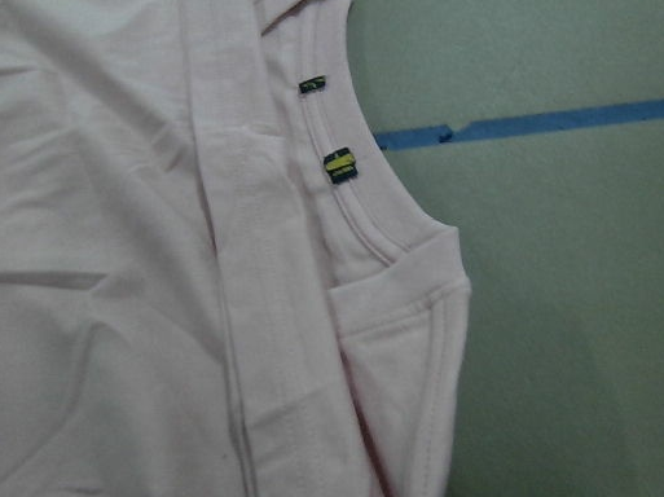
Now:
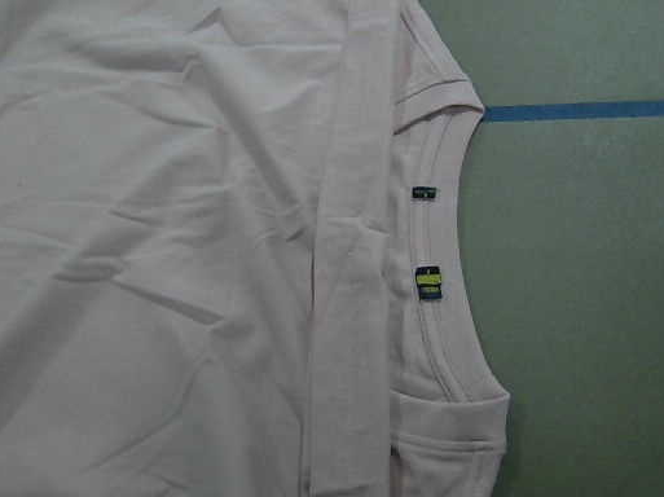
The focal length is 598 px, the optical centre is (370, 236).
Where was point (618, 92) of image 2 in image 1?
[661, 88]
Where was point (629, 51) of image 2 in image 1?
[662, 38]
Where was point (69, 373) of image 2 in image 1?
out of view
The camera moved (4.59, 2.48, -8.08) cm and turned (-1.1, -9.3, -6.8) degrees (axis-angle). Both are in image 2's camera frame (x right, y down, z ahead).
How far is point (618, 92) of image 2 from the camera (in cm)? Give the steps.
Same point in image 1: (661, 88)
Lens distortion: small
With the camera's turn undone = (661, 88) rotated by (1.1, 9.3, 6.8) degrees = (813, 105)
Parallax in x = 813 - 618 = 195 px
Pixels from centre = 813 - 370 = 443 px
Depth = (focal length * move right - pixels from centre * move ahead) / parallax = (598 * 4.59 - 443 * (-8.08)) / 195 = (2744.82 - (-3579.44)) / 195 = 6324.26 / 195 = 32.4 cm
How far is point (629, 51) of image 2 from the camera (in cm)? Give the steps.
Same point in image 1: (662, 38)
Lens distortion: small
With the camera's turn undone = (662, 38) rotated by (1.1, 9.3, 6.8) degrees = (822, 50)
Parallax in x = 822 - 629 = 193 px
Pixels from centre = 822 - 370 = 452 px
Depth = (focal length * move right - pixels from centre * move ahead) / parallax = (598 * 4.59 - 452 * (-8.08)) / 193 = (2744.82 - (-3652.16)) / 193 = 6396.98 / 193 = 33.1 cm
